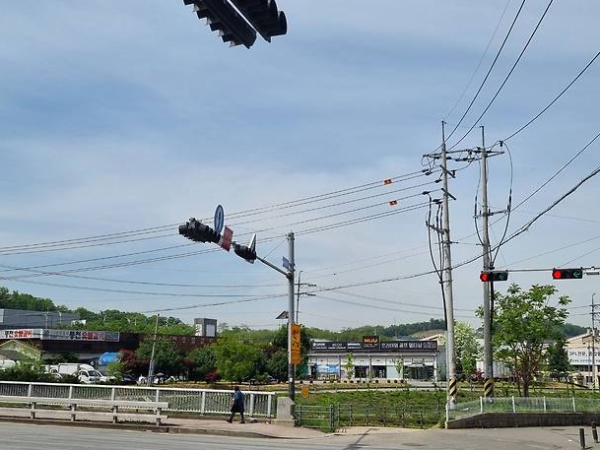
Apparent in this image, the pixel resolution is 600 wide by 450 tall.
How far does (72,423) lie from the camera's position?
26.8 metres

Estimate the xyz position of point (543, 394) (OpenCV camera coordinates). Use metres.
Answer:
(22.90, 15.95, 61.98)

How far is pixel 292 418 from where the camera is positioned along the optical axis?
2692 cm

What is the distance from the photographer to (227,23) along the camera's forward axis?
7.08 metres

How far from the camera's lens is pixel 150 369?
71.0 m

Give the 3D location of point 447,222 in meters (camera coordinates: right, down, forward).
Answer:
(8.20, -0.16, 36.61)

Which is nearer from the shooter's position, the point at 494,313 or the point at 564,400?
the point at 564,400

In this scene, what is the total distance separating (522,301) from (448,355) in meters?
11.2

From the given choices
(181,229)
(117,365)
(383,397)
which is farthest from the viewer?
(117,365)

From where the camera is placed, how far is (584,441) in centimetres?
2450

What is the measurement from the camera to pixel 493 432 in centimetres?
2966

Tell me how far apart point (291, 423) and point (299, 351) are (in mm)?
2920

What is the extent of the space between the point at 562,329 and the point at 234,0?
43050 millimetres

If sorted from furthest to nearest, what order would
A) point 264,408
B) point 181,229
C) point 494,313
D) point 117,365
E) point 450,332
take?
point 117,365, point 494,313, point 450,332, point 264,408, point 181,229

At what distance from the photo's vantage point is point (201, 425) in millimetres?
25611

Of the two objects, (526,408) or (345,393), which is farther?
(345,393)

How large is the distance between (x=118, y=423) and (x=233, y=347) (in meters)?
42.1

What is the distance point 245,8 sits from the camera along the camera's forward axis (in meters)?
7.15

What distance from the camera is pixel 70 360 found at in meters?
76.2

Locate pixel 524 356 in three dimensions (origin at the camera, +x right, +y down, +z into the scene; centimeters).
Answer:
(1444, 849, 4236)

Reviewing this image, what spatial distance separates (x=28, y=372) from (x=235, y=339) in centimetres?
3007

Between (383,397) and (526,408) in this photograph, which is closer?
(526,408)

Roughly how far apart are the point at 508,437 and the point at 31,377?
30287mm
